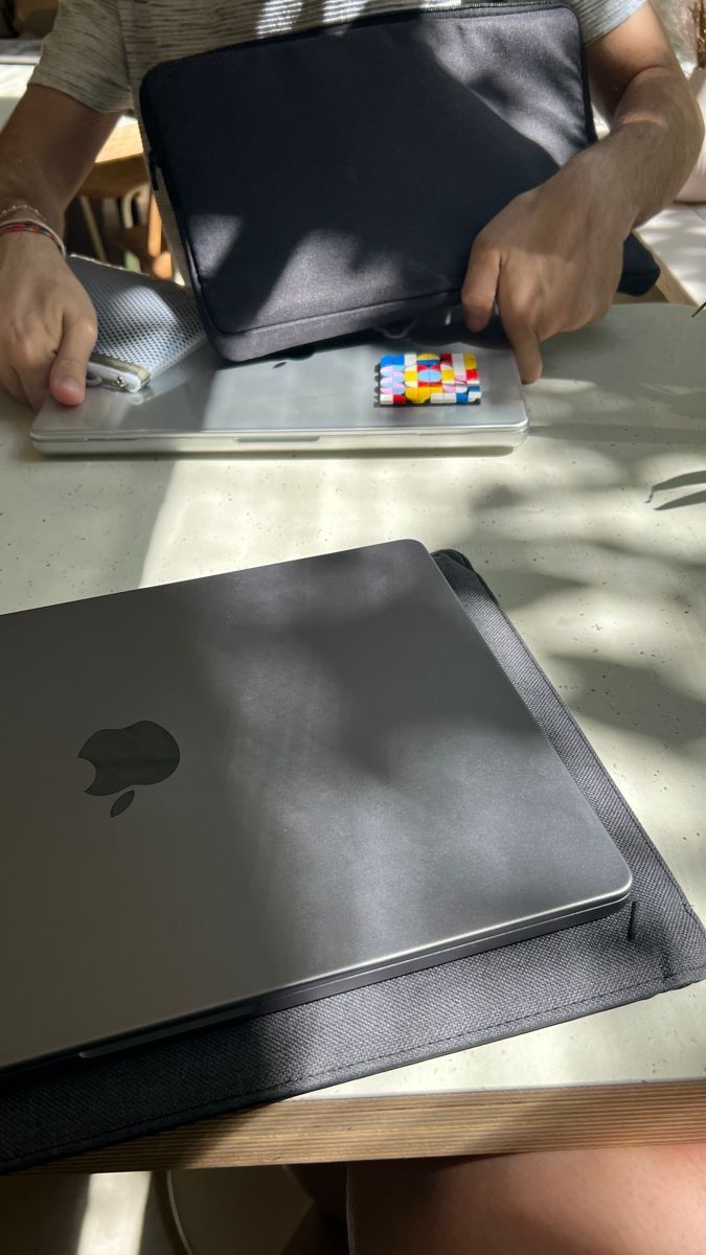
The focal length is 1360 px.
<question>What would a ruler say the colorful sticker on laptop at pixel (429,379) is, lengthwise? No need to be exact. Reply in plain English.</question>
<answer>At its longest, the colorful sticker on laptop at pixel (429,379) measures roughly 0.06m.</answer>
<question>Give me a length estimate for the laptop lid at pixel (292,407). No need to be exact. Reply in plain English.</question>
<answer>Judging from the image, the laptop lid at pixel (292,407) is about 0.29m long.</answer>
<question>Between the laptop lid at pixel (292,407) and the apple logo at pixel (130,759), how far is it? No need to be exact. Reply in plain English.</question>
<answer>The laptop lid at pixel (292,407) lies at a distance from the apple logo at pixel (130,759) of about 0.31m.</answer>
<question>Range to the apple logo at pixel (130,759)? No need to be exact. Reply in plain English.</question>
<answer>Seen from the camera, the apple logo at pixel (130,759) lies at a depth of 0.59m.</answer>
